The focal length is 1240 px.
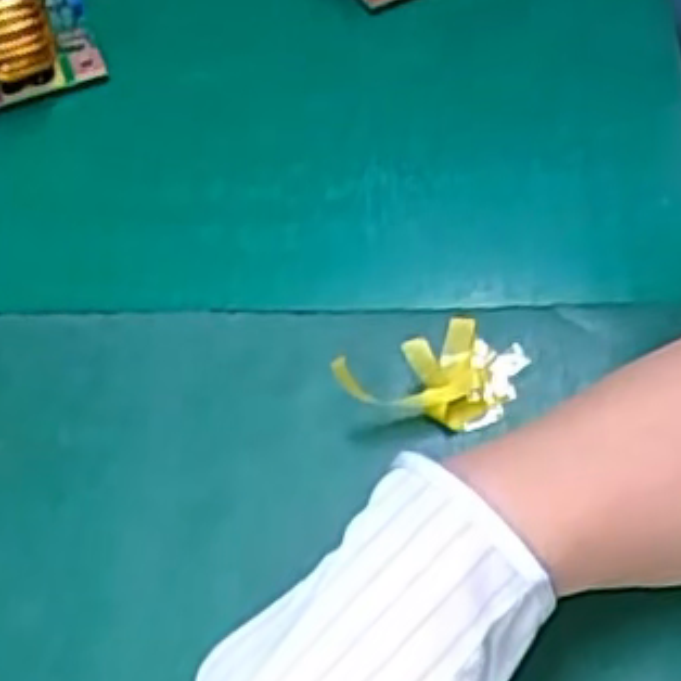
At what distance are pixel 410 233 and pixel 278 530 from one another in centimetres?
15.5

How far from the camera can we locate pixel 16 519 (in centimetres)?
47.1

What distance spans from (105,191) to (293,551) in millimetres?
210

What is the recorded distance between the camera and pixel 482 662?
35.1cm

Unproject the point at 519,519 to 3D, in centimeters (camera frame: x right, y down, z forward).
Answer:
(5.3, 5.2, 36.8)

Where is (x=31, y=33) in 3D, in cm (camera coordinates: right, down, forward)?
(-14.7, -14.5, 58.0)

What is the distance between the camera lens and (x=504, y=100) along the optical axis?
0.579 meters

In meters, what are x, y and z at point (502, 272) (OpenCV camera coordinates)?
(0.068, -0.029, 0.522)

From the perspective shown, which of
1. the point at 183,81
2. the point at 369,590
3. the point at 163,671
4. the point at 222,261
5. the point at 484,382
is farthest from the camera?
the point at 183,81

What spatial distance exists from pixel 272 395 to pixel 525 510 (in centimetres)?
15.0

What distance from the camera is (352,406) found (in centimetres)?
48.5

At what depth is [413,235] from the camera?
0.544 metres

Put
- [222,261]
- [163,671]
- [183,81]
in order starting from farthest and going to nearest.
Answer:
[183,81], [222,261], [163,671]

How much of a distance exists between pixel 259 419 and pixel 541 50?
0.828 ft

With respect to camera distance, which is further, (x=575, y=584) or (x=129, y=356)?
(x=129, y=356)

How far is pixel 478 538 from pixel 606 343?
165mm

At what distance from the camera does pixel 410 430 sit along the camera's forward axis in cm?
48.2

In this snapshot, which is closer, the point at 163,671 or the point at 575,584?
the point at 575,584

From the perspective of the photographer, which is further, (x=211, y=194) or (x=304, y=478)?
(x=211, y=194)

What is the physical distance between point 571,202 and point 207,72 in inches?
7.79

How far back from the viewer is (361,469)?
0.474 m

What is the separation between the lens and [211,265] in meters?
0.540

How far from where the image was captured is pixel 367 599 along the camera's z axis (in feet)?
1.169
